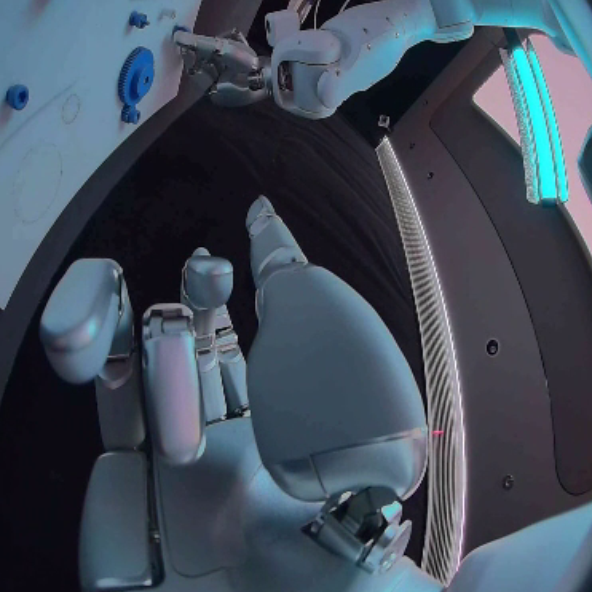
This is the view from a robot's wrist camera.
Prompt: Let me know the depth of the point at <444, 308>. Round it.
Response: Around 54 in.

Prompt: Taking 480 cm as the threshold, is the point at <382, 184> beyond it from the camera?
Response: Nope.

